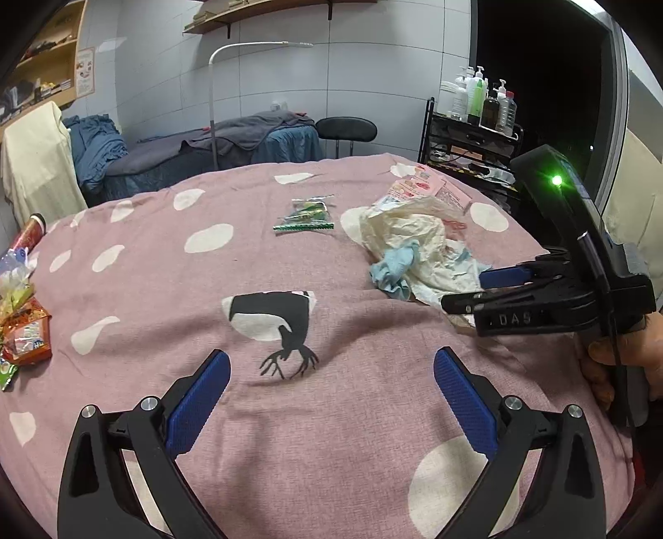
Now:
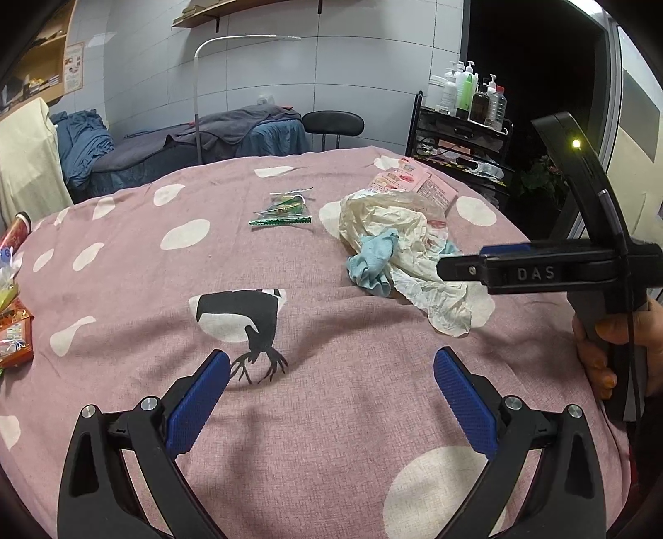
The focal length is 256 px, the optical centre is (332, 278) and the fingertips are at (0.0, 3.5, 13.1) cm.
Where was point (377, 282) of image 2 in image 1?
[398, 286]
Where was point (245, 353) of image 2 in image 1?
[277, 351]
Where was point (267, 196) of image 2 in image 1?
[289, 202]
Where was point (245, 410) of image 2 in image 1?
[277, 404]
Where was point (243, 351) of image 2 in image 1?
[276, 349]
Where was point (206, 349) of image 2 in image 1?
[237, 347]
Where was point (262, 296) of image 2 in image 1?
[294, 297]
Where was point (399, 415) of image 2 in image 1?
[422, 406]
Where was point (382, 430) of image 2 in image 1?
[407, 420]
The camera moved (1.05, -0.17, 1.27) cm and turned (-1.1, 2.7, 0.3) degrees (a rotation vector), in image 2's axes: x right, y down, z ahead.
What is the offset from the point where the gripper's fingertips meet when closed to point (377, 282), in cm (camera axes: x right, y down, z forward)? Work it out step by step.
Same point in image 1: (398, 286)
Lens distortion: small
With the camera's turn undone = (398, 286) rotated by (1.1, -2.7, -0.3) degrees = (385, 281)
Shift in x = 385 - 377 = 8 px, too small to triangulate
Depth: about 21.4 cm
Right of the camera = (x - centre x) * depth / focal length = (377 - 332) * 21.4 / 256 = 3.8 cm
Down from the camera = (y - centre y) * depth / focal length = (282 - 278) * 21.4 / 256 = 0.3 cm
From the fingertips = (right, down, depth) - fingertips = (3.8, 0.3, 21.4) - (0.0, 3.5, 13.1) = (3.8, -3.2, 8.3) cm
Between the fingers? no
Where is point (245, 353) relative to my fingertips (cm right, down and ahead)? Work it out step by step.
Same point in image 1: (277, 351)
Lens distortion: too large to triangulate
Depth: about 14.3 cm
Right of the camera: about -5.3 cm
Down from the camera: about 4.5 cm
From the fingertips = (right, down, depth) - fingertips = (-5.3, 4.5, 14.3) - (0.0, 3.5, 13.1) = (-5.3, 1.0, 1.2) cm
Between the fingers? no
